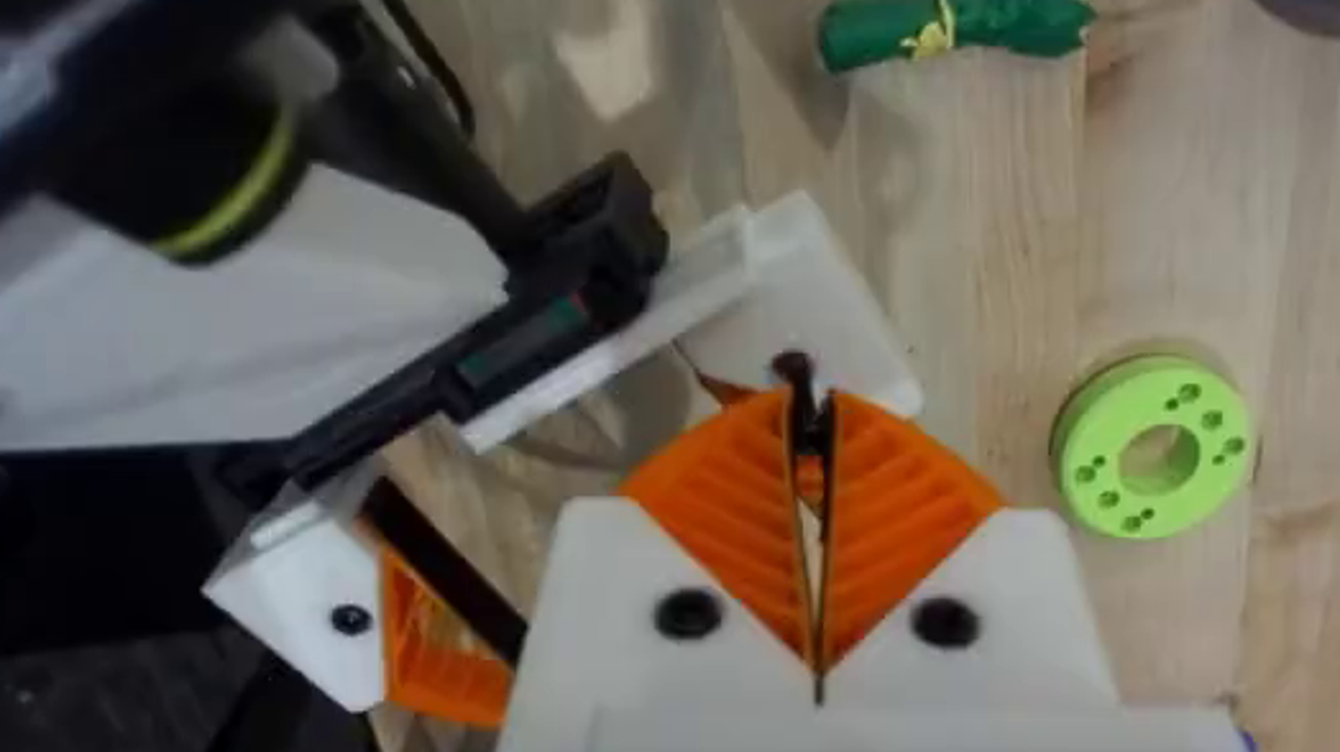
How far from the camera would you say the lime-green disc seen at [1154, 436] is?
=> Approx. 0.438 m
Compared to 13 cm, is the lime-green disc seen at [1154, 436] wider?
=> No
